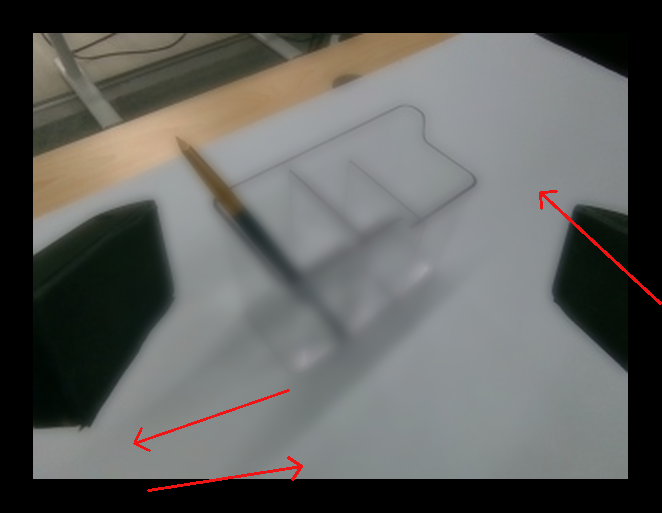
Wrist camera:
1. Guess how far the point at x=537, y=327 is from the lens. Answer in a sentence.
The point at x=537, y=327 appears at a camera distance of 26.1 cm.
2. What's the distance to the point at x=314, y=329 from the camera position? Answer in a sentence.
The range from the camera to the point at x=314, y=329 is 20.1 cm.
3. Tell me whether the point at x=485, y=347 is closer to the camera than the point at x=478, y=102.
Yes
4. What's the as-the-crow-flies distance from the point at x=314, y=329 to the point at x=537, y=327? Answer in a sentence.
Measured in 3D, the distance from the point at x=314, y=329 to the point at x=537, y=327 is 15.6 cm.
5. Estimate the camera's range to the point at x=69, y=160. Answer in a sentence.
Along the camera's viewing axis, the point at x=69, y=160 is 36.6 cm out.
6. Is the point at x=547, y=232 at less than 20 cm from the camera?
No
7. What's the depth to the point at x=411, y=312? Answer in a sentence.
In camera coordinates, the point at x=411, y=312 has a depth of 26.5 cm.
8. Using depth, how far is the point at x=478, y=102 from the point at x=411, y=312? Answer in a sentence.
Measured in 3D, the distance from the point at x=478, y=102 to the point at x=411, y=312 is 26.4 cm.
